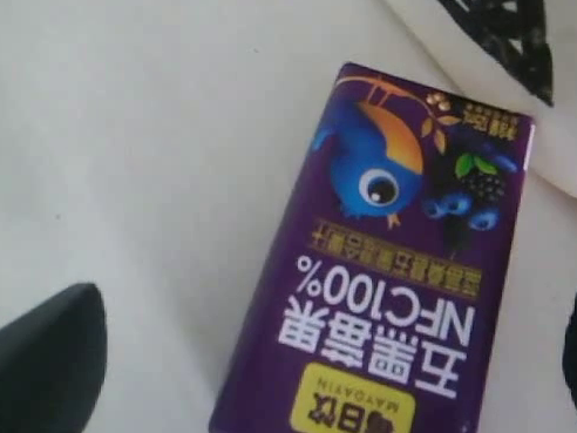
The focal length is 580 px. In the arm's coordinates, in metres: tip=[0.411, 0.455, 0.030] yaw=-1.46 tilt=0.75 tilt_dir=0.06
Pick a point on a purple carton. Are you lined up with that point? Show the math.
Purple carton: at (385, 276)
Where the gripper would land if lowered straight down: (344, 322)
Error right in the image ≈ 0.008 m
Error up in the image ≈ 0.008 m
Image right, in the arm's axes = (cos(yaw), sin(yaw)) = (cos(-1.46), sin(-1.46)) = (0.111, -0.994)
Image up, in the arm's axes = (-sin(yaw), cos(yaw)) = (0.994, 0.111)
Move = error right × image right + error up × image up = 0.008 × (0.111, -0.994) + 0.008 × (0.994, 0.111) = (0.009, -0.007) m
New position = tip + move = (0.411, 0.455) + (0.009, -0.007) = (0.420, 0.448) m
Length of the move = √(0.009² + (-0.007)²) = 0.011 m
Lined up (within 0.02 m)? 0.011 < 0.02, so yes
